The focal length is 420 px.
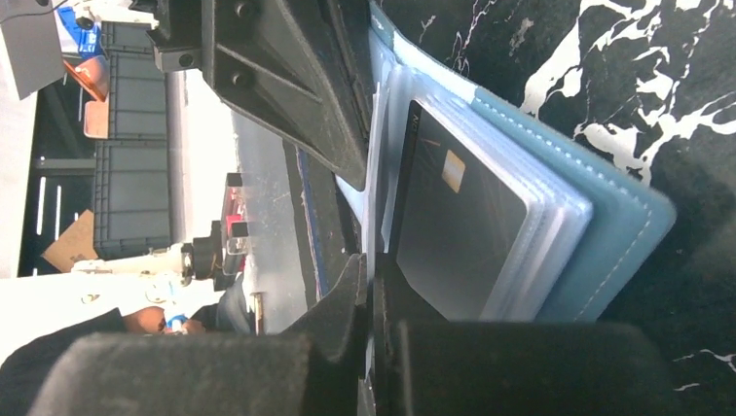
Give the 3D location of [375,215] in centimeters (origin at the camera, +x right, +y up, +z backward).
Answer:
(0.3, -0.2, -13.8)

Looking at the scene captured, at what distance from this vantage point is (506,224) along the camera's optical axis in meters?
0.108

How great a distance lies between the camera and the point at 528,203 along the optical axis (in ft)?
0.316

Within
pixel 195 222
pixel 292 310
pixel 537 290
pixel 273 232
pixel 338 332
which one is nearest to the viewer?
pixel 338 332

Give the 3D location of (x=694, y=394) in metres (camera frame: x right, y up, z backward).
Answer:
(0.076, -0.043, -0.095)

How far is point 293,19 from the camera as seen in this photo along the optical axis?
0.141 meters

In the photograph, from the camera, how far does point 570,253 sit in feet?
0.308

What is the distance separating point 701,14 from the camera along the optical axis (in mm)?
90

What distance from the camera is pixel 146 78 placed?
252.9cm

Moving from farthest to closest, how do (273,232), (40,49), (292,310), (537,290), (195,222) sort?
(195,222)
(40,49)
(273,232)
(292,310)
(537,290)

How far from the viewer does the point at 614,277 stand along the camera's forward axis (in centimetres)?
9.3

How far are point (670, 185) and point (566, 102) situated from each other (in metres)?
0.039

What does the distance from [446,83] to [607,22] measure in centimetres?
4.5

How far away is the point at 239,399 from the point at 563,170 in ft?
0.299

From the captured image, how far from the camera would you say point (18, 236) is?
7.210 ft

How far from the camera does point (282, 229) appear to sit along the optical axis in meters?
0.509

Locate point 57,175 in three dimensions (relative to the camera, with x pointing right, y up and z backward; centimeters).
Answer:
(-173.2, 18.2, -238.1)

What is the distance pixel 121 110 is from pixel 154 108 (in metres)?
0.169

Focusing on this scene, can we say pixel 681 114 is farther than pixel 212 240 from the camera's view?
No

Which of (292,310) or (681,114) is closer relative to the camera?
(681,114)

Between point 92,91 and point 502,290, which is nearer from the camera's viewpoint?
point 502,290

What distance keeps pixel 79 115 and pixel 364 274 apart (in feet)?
9.851

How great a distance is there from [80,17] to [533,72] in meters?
1.542
